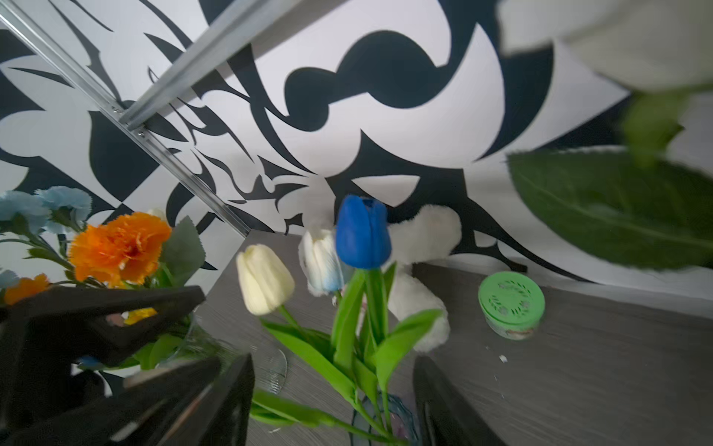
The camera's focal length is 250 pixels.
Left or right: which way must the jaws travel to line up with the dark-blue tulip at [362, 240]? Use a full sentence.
The dark-blue tulip at [362, 240] is positioned to the gripper's right.
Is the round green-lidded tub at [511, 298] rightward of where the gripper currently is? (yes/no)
yes
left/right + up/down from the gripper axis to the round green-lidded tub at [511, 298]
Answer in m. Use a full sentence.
To center the round green-lidded tub at [511, 298] on the tool axis, the gripper moves 0.205 m to the right and 0.123 m down.
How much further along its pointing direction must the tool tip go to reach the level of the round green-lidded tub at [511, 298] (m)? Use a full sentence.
The remaining forward travel before the fingers are even with the round green-lidded tub at [511, 298] is 0.175 m.
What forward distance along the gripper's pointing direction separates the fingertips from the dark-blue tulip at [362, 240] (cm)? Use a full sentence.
Looking down the gripper's axis, the fingertips are behind the dark-blue tulip at [362, 240] by 6.3 cm.
